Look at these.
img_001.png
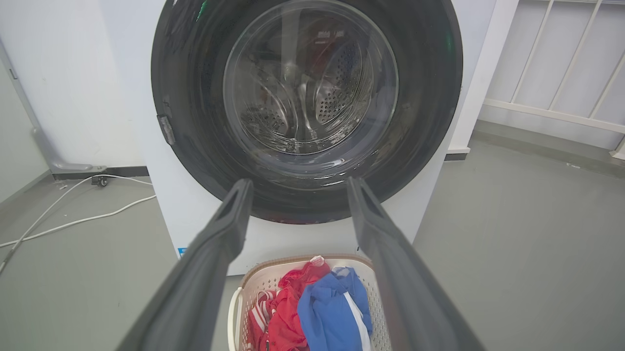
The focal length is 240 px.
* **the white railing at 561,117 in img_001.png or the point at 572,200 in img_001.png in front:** The point at 572,200 in img_001.png.
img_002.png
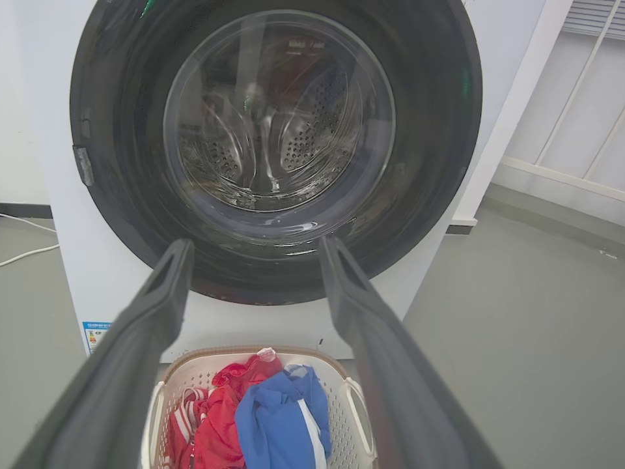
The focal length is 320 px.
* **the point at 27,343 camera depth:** 2.0 feet.
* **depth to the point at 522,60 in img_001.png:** 4.8 feet.
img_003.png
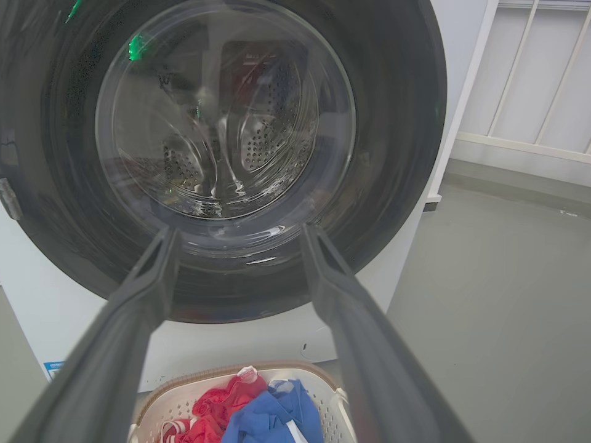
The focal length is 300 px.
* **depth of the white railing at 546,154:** 5.5 feet.
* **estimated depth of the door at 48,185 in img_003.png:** 0.9 feet.
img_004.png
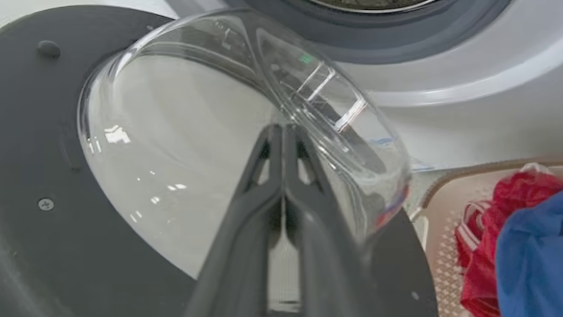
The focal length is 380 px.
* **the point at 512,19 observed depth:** 1.2 feet.
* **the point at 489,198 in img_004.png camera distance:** 1.9 feet.
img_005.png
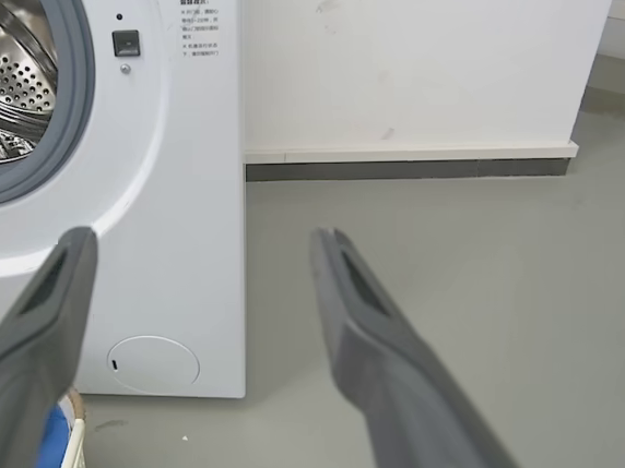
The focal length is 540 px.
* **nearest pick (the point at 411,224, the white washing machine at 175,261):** The white washing machine at 175,261.
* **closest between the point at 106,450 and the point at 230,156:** The point at 230,156.
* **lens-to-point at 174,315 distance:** 2.0 feet.
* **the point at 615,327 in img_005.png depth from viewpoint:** 3.0 feet.
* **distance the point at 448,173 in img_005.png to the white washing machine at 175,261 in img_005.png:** 2.7 feet.
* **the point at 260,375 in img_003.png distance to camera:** 1.6 feet.
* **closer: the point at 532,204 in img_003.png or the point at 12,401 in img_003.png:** The point at 12,401 in img_003.png.
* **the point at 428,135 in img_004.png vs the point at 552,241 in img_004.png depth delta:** 0.6 feet.
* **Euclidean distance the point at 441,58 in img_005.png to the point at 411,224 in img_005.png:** 1.1 feet.
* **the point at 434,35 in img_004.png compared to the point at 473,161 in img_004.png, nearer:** The point at 434,35 in img_004.png.
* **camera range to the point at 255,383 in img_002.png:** 1.7 feet.
